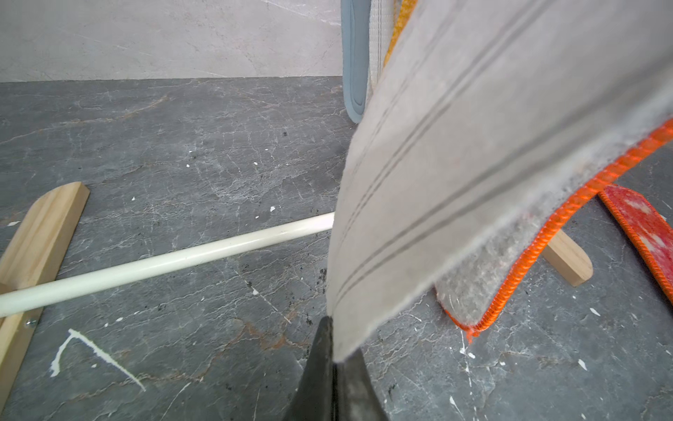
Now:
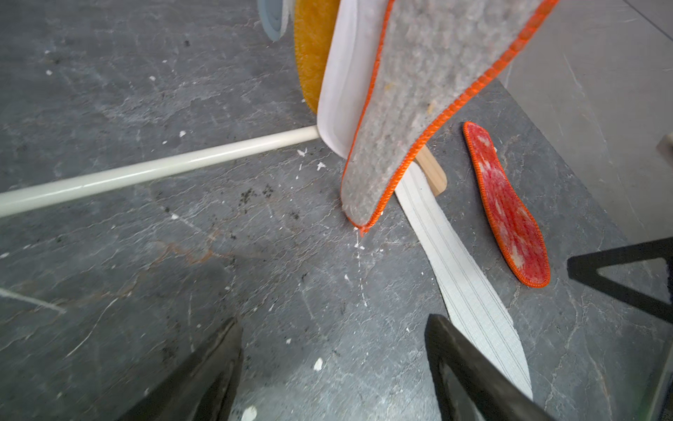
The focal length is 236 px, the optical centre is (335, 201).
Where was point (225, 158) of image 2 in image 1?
[307, 232]
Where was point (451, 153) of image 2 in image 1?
[585, 223]
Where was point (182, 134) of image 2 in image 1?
[272, 209]
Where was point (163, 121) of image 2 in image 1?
[258, 198]
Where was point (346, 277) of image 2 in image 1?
[452, 401]
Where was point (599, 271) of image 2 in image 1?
moved
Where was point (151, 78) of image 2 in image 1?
[255, 163]
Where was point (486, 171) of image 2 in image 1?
[658, 249]
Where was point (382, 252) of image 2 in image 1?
[504, 366]
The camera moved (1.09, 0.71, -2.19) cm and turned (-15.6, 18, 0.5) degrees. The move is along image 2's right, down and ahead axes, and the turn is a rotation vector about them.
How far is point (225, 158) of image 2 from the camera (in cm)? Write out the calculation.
Same point in image 1: (307, 232)
Lens distortion: small
Without the rotation = (307, 232) rotated by (15.6, -18, -0.5) degrees = (226, 167)
Shift in y = 167 - 158 = 9 px, too small to triangulate
Depth ~ 20.1 cm
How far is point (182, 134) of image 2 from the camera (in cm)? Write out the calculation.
Same point in image 1: (272, 209)
Lens distortion: small
Without the rotation = (272, 209) rotated by (15.6, -18, -0.5) degrees = (178, 140)
Shift in y = 140 - 134 = 6 px, too small to triangulate
Depth ~ 21.8 cm
